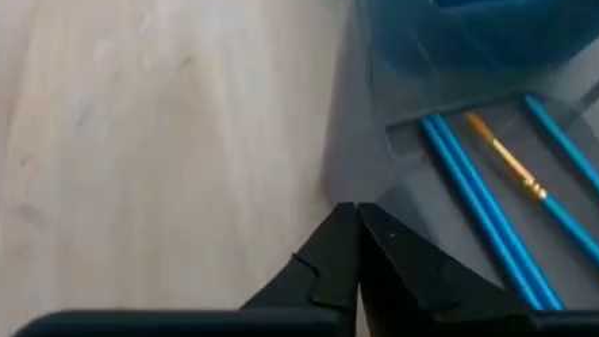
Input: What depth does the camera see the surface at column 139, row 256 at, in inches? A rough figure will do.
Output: 5 inches
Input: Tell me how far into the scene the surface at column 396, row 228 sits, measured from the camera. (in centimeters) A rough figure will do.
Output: 9 centimeters
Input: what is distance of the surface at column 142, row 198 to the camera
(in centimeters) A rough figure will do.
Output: 14 centimeters
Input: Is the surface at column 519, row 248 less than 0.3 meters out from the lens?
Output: yes
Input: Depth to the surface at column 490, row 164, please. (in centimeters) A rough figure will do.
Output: 17 centimeters
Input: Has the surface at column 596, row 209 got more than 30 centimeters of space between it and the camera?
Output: no
